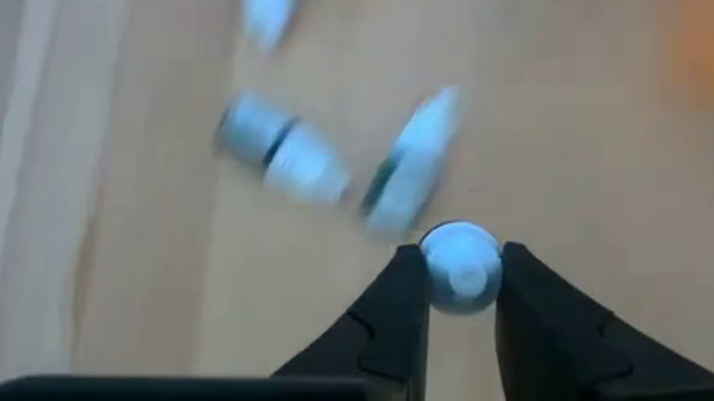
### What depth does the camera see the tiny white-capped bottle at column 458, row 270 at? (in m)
0.092

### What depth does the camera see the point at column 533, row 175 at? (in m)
0.179

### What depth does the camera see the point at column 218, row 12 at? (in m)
0.208

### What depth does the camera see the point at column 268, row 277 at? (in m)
0.191

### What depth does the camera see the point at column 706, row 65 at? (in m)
0.172

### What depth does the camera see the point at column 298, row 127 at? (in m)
0.182

